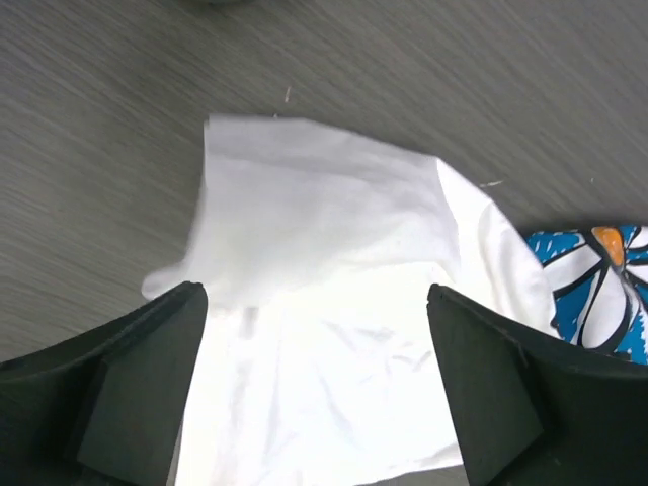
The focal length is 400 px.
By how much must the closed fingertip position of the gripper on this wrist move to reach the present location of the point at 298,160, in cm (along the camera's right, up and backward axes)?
(-1.6, 8.0, -14.2)

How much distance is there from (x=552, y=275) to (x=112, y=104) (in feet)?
1.16

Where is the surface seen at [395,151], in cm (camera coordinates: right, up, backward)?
(5.5, 7.3, -30.9)

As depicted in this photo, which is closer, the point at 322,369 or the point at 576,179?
the point at 322,369

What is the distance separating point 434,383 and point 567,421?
0.31 meters

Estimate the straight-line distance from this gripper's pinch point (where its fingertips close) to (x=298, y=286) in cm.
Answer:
16.0

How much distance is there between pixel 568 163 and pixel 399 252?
0.19 metres

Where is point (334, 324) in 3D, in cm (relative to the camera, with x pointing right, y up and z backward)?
(0.8, -6.4, -32.1)

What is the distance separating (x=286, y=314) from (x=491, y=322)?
0.727 feet

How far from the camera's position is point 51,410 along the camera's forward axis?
0.07 m

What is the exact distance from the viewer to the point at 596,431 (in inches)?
2.39

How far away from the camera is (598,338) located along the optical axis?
0.29m

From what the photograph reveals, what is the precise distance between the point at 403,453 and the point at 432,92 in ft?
1.03

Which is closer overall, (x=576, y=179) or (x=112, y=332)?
(x=112, y=332)

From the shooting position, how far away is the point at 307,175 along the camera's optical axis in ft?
0.97

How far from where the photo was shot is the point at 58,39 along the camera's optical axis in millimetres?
239

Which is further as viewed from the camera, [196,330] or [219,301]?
[219,301]

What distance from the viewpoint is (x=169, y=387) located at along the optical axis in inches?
4.53

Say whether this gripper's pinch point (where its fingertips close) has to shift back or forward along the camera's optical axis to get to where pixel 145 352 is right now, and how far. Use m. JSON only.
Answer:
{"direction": "back", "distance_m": 0.050}

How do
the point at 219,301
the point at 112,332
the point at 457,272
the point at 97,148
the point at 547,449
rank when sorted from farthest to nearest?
the point at 457,272 → the point at 219,301 → the point at 97,148 → the point at 112,332 → the point at 547,449

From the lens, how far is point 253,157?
28.2 centimetres

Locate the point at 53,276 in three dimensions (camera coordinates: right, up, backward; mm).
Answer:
(-180, -21, -261)

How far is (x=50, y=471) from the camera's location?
0.226 ft

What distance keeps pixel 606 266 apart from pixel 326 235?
22.6cm

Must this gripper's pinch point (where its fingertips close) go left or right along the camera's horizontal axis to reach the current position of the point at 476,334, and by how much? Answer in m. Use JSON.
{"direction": "right", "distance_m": 0.044}

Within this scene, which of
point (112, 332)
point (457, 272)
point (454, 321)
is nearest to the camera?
point (112, 332)

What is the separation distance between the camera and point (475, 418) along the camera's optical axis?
0.11 m
